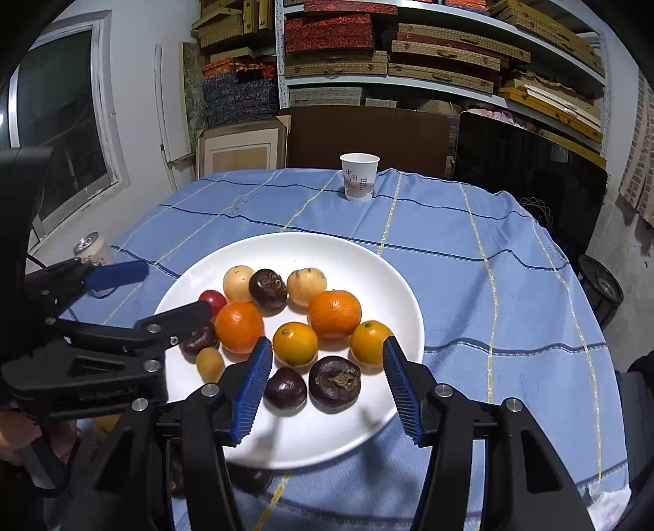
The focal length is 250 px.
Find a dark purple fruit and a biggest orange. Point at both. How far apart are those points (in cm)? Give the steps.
Dark purple fruit: pixel (334, 378), depth ≈ 17.4 cm
Biggest orange: pixel (334, 312), depth ≈ 19.9 cm
Difference across the image ≈ 4.6 cm
Depth difference = 19.9 - 17.4 = 2.5 cm
Distance = √(difference across the image² + depth difference²) = √(4.6² + 2.5²) = 5.2 cm
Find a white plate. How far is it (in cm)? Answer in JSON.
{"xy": [307, 438], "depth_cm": 15.4}
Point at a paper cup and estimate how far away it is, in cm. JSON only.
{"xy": [359, 166], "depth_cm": 41.2}
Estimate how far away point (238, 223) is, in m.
0.411
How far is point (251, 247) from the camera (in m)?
0.297
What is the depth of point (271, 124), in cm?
115.0
